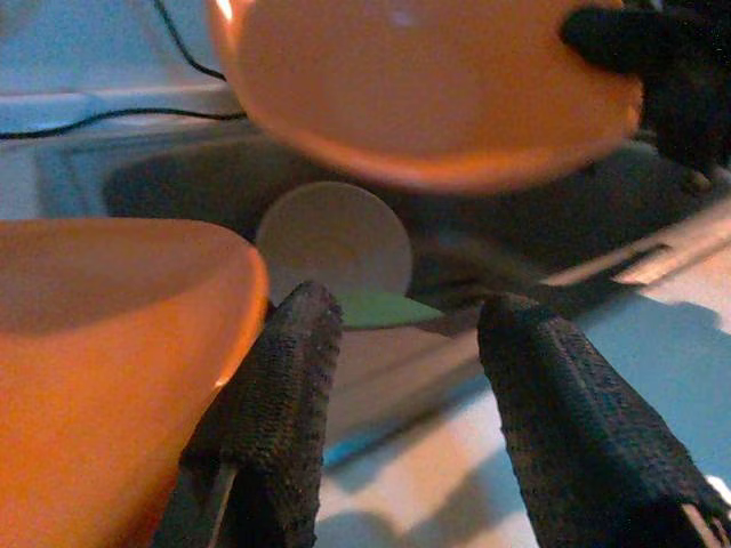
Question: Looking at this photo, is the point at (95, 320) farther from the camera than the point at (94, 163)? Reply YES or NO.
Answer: NO

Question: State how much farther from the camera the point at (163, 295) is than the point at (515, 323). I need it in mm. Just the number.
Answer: 92

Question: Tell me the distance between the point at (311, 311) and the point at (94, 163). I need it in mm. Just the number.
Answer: 411

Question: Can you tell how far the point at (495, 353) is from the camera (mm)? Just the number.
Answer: 88

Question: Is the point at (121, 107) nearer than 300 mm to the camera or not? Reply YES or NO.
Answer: NO

